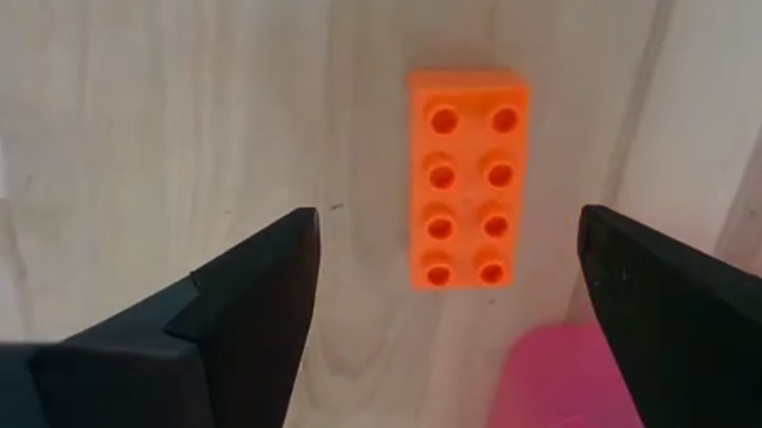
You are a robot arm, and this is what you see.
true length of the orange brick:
2.5 inches.
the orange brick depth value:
5.8 inches.
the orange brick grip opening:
1.2 inches.
